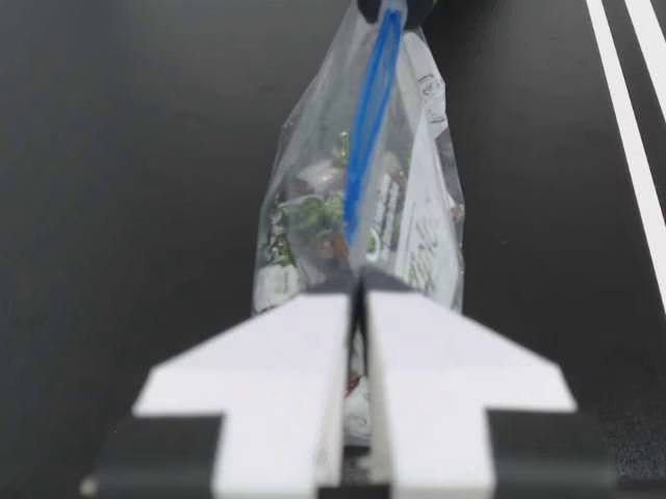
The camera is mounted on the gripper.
Input: Checking: how far is the surface at 560,141 from the surface at 297,33?
[A] 0.178 metres
[B] 0.119 metres
Output: [A] 0.178 metres
Input: What depth would a depth sensor at the camera report for the surface at 61,409?
[A] 0.094 metres
[B] 0.156 metres
[C] 0.260 metres
Output: [C] 0.260 metres
Input: what's the real distance the surface at 5,306 to the surface at 61,409
[A] 0.060 metres
[B] 0.033 metres
Output: [A] 0.060 metres
Input: Depth of the surface at 559,243 from the viewer?
[A] 0.321 metres
[B] 0.218 metres
[C] 0.148 metres
Output: [A] 0.321 metres
Input: Okay, the surface at 5,306 versus the surface at 560,141: which one's closer to the camera?
[A] the surface at 5,306
[B] the surface at 560,141
Output: [A] the surface at 5,306
